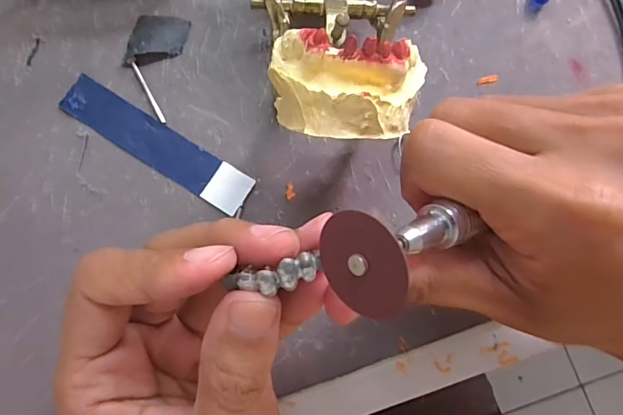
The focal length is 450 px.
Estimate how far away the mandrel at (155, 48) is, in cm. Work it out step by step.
Edges: (185, 19), (158, 120)
Actual span: about 5.3 cm
Span in the image = sqrt((185 - 158)^2 + (120 - 19)^2) = 105 px
Distance = focal length * actual span / span in the image = 450 * 5.3 / 105 = 22.7 cm
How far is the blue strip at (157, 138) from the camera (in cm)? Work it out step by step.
Edges: (69, 90), (245, 202)
Actual span: about 10.2 cm
Span in the image = sqrt((245 - 69)^2 + (202 - 90)^2) = 209 px
Distance = focal length * actual span / span in the image = 450 * 10.2 / 209 = 22.0 cm
